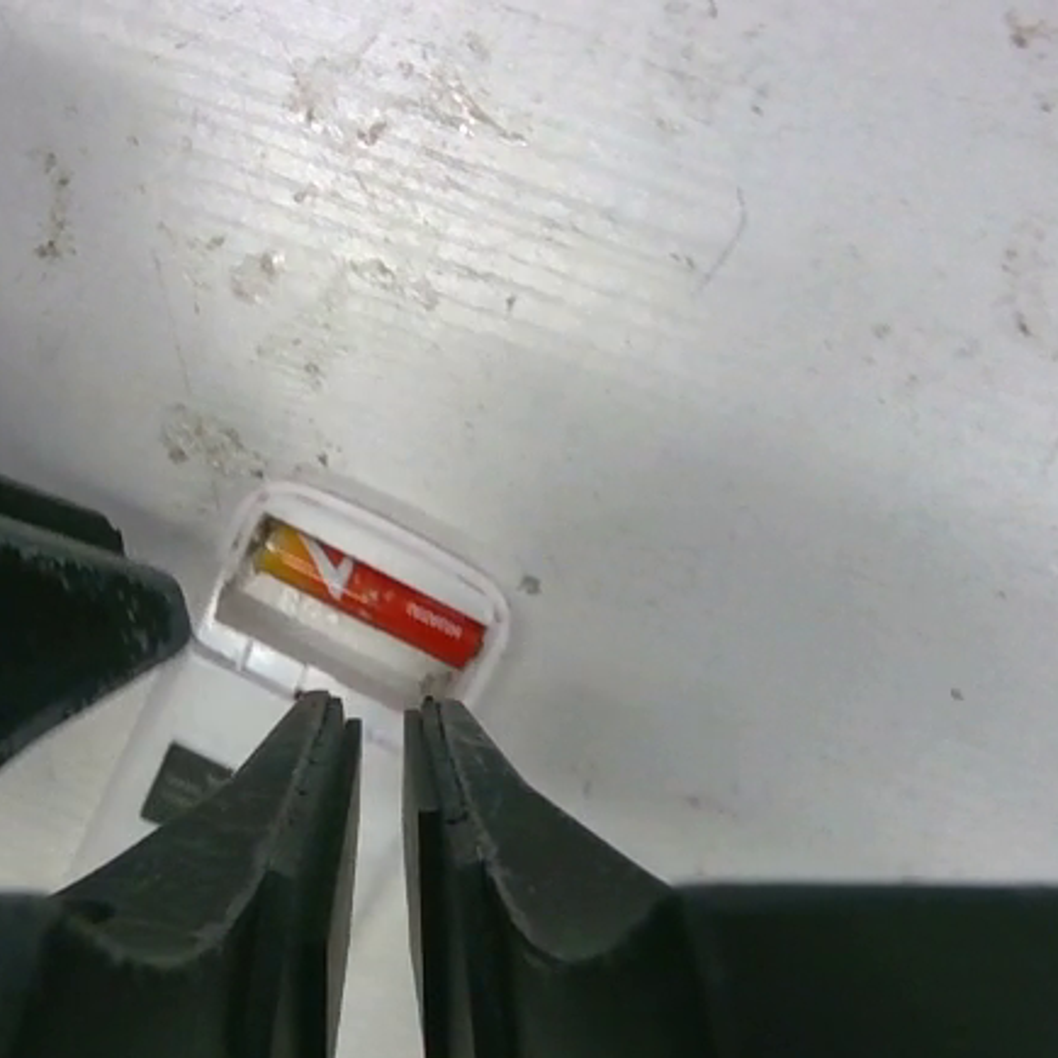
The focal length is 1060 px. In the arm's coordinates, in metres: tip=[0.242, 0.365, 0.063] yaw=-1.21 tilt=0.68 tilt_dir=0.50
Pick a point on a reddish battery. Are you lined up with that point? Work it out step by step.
Reddish battery: at (295, 558)
Going straight down, the gripper lands at: (407, 635)
Offset right in the picture ≈ -0.020 m
Offset up in the picture ≈ 0.014 m
Picture right, in the arm's axes = (cos(yaw), sin(yaw)) = (cos(-1.21), sin(-1.21)) = (0.353, -0.936)
Picture up, in the arm's axes = (-sin(yaw), cos(yaw)) = (0.936, 0.353)
Move = offset right · picture right + offset up · picture up = -0.020 · (0.353, -0.936) + 0.014 · (0.936, 0.353) = (0.006, 0.024) m
Target = tip + move = (0.242, 0.365) + (0.006, 0.024) = (0.248, 0.389) m
Length of the move = √(0.006² + 0.024²) = 0.025 m
Lined up (within 0.02 m)? 0.025 ≥ 0.02, so no
